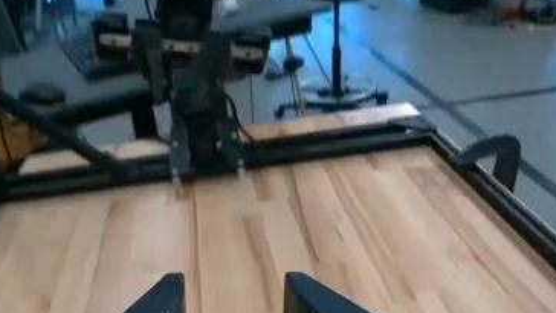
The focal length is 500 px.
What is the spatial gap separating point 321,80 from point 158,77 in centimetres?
295.5

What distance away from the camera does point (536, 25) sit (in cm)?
454.2

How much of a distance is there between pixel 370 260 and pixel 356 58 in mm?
3669

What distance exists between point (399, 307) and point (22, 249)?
1.665ft

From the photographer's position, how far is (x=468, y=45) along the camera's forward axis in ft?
13.83

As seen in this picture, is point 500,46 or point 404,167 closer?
point 404,167

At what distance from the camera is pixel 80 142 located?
29.69 inches

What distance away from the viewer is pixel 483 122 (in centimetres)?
295.3

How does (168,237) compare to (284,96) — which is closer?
(168,237)

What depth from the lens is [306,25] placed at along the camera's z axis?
1.26 meters

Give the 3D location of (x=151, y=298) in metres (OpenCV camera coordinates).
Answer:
(-0.023, 0.026, 0.085)

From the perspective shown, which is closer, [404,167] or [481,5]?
[404,167]

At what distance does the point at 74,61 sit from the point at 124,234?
28.63 inches

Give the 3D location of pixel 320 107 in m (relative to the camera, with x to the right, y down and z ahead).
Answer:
(0.227, -0.276, 3.000)

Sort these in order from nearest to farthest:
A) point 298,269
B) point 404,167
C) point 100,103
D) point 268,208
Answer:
point 298,269 < point 268,208 < point 404,167 < point 100,103

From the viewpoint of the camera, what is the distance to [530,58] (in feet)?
12.51

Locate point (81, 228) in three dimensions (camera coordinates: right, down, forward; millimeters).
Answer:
(-292, 106, 695)

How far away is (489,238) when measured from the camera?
634 mm

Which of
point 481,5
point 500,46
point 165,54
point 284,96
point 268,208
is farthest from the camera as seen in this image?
point 481,5

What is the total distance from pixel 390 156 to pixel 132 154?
449mm

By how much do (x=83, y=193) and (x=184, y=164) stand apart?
17.7 centimetres

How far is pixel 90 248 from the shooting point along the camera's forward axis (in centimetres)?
65.0

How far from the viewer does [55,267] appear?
0.61 m
